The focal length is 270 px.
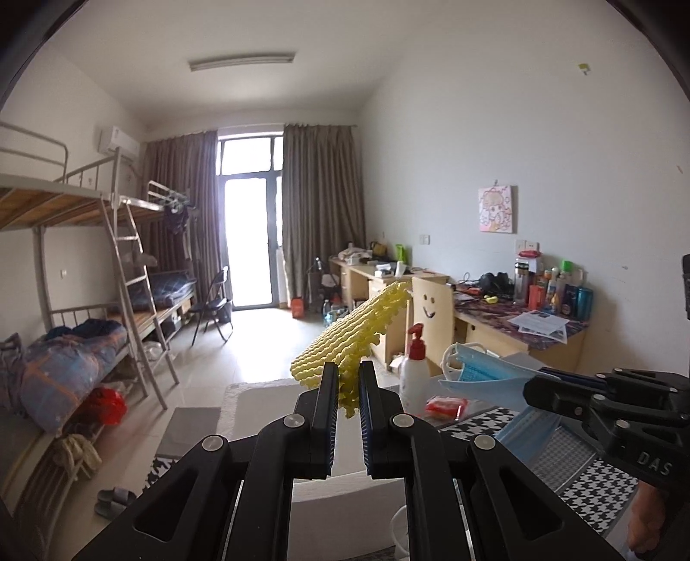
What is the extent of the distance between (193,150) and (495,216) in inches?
150.55

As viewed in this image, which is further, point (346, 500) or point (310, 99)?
point (310, 99)

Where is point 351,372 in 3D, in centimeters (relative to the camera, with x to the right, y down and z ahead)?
(0.2, 3.1, 11.1)

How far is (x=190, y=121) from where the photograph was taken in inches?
108.61

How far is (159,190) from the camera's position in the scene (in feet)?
7.025

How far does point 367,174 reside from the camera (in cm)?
346.8

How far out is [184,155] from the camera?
9.418ft

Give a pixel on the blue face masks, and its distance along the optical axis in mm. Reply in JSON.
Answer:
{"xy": [487, 380], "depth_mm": 154}

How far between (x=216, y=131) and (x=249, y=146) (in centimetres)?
58.8

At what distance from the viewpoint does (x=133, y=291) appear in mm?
2338

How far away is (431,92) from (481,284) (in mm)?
1801

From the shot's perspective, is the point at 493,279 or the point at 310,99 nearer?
the point at 493,279

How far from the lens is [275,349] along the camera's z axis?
99.81 inches

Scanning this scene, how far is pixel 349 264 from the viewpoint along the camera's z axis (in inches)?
110.82

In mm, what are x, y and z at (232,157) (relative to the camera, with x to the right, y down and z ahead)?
(-1691, -2120, 3257)

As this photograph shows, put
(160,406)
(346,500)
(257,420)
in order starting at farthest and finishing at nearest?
1. (160,406)
2. (257,420)
3. (346,500)

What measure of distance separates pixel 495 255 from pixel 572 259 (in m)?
0.585

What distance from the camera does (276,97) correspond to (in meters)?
2.797
